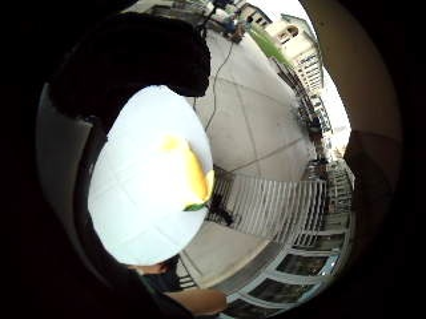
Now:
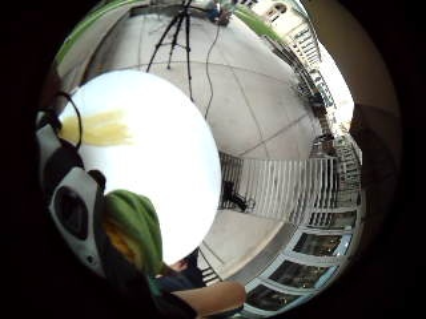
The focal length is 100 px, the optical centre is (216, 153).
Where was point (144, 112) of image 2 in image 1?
[151, 117]
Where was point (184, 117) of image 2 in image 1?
[187, 129]
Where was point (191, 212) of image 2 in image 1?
[179, 216]
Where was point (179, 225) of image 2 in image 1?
[166, 227]
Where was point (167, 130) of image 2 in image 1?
[169, 138]
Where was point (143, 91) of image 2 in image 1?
[153, 97]
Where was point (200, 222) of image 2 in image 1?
[186, 227]
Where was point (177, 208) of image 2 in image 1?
[167, 210]
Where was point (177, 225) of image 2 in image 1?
[165, 227]
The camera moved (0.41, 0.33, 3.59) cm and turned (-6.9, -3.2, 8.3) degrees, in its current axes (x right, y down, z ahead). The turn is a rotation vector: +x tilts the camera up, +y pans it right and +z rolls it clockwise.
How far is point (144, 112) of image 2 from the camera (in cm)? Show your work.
Same point in image 1: (151, 117)
Lens distortion: too large to triangulate
Estimated depth ≈ 26.7 cm
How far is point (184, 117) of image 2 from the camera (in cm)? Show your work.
Same point in image 1: (187, 129)
Lens distortion: small
Corrected for the turn = (187, 129) rotated by (6.9, 3.2, -8.3) degrees = (188, 121)
Shift in x = 188 - 184 = 4 px, too small to triangulate
Estimated depth ≈ 32.4 cm
